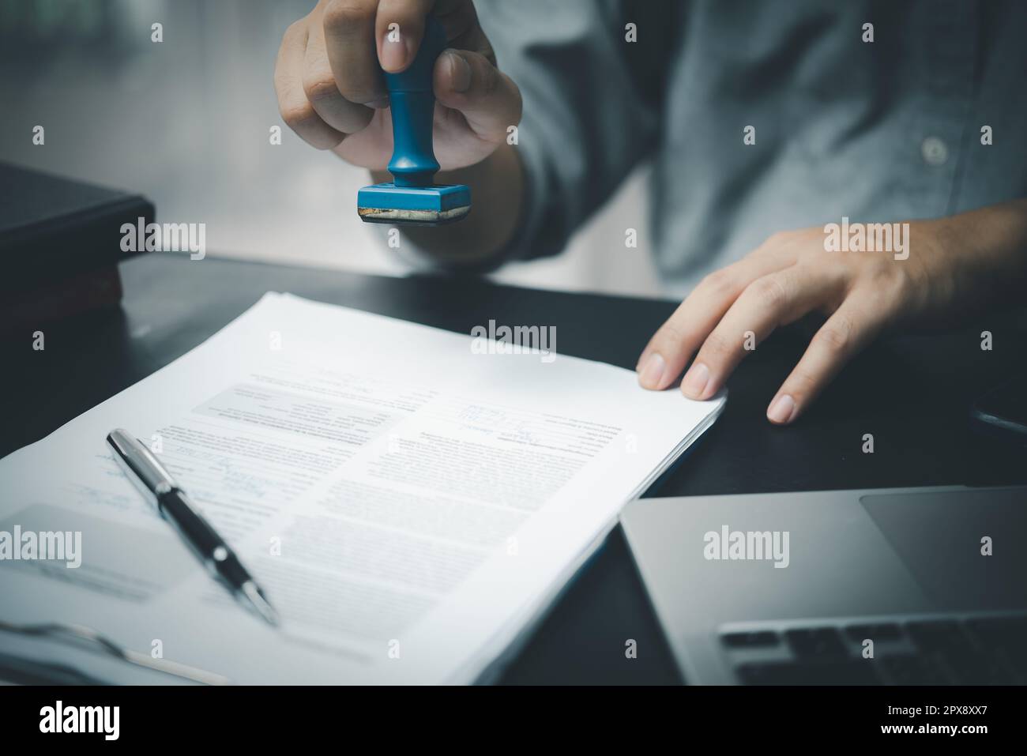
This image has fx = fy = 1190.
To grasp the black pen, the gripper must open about one centimetre.
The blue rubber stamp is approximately four centimetres in width.
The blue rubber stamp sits fifty-six centimetres from the camera.
